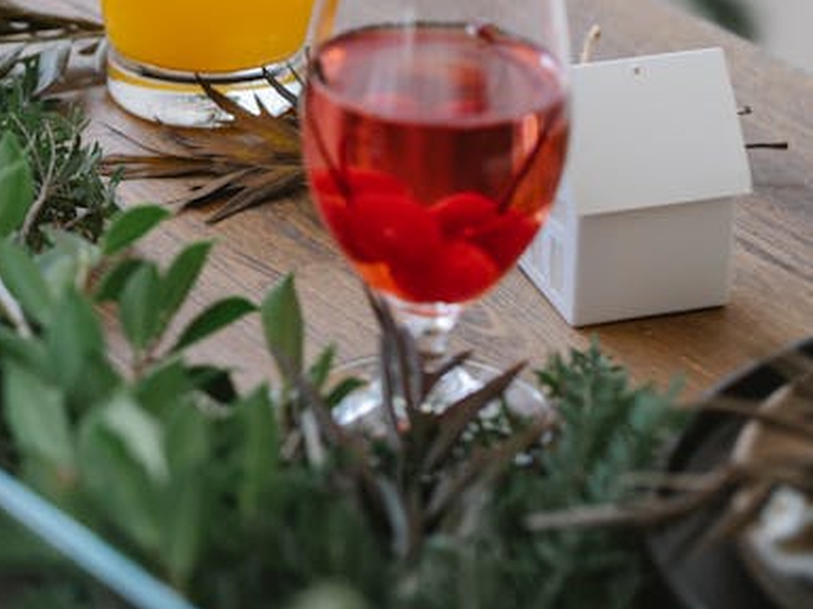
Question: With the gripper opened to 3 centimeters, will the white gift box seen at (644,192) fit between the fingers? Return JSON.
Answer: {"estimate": false}

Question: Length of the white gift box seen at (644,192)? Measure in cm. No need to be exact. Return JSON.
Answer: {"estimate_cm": 8}

